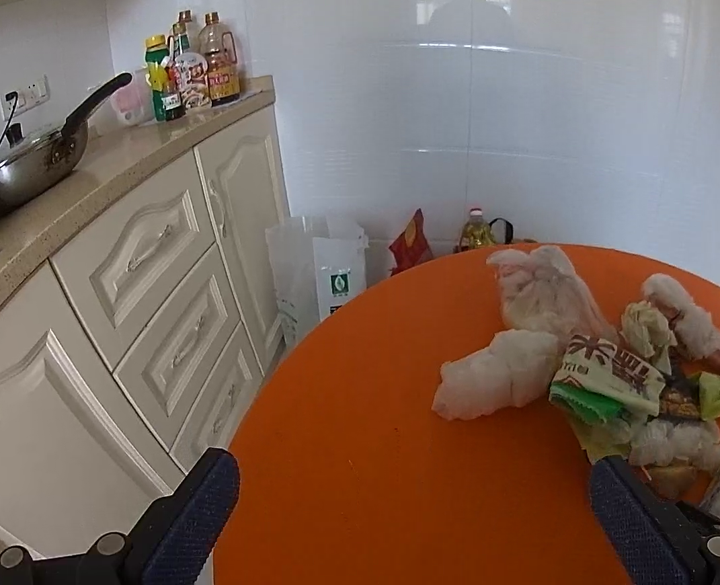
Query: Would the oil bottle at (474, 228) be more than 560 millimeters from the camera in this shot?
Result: yes
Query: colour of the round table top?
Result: bright orange
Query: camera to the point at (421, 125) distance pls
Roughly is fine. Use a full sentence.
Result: The point at (421, 125) is at a depth of 1075 millimeters.
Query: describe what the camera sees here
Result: A kitchen with a round orange table holding crumpled plastic bags and wrappers, next to white cabinets with a pan and sauce bottles on the counter, and two dark gripper fingers at the bottom edge.
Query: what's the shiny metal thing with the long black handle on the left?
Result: It's a frying pan or wok with a lid, sitting on the counter.
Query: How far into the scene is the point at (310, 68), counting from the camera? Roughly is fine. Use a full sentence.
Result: Measured from the camera, the point at (310, 68) is 1044 millimeters away.
